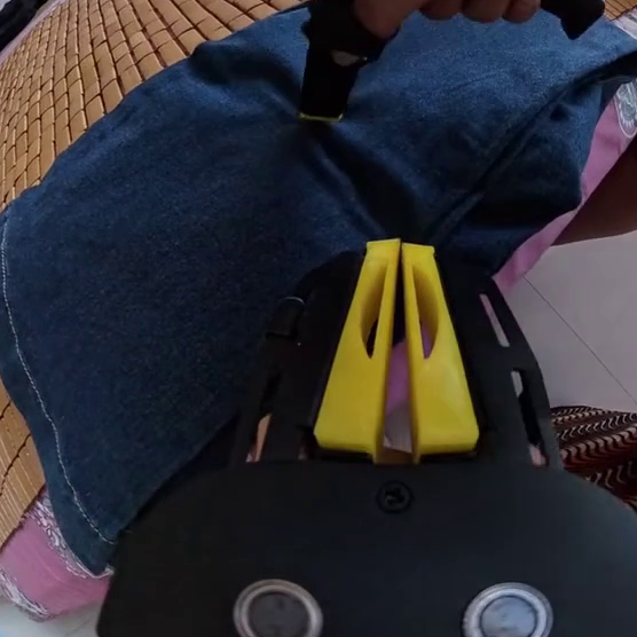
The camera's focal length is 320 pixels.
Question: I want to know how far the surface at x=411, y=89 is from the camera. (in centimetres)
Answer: 18.2 cm

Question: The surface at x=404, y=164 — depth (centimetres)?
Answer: 18.4 cm

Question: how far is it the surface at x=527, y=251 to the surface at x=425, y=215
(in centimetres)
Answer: 10.3 cm

